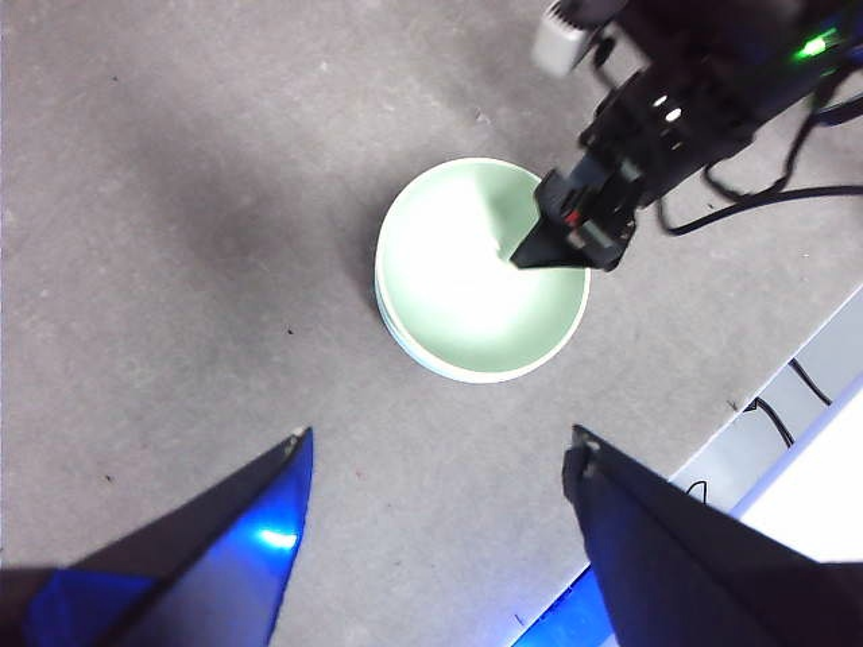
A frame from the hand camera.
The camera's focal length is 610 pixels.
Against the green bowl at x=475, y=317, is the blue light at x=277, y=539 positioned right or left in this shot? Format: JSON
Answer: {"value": "left"}
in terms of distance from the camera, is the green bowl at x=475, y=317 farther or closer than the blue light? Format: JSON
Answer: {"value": "farther"}
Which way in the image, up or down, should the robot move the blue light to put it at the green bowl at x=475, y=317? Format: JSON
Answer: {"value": "up"}
